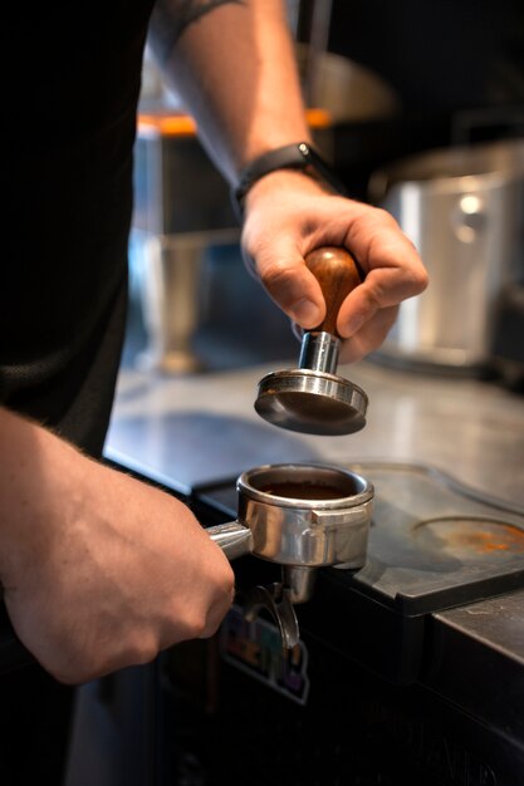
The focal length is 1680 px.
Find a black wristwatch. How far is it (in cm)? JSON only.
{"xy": [284, 162], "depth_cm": 93.8}
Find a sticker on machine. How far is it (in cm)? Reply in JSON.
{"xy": [265, 654], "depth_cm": 92.4}
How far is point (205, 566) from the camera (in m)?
0.768
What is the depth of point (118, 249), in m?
0.895
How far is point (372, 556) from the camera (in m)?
0.845
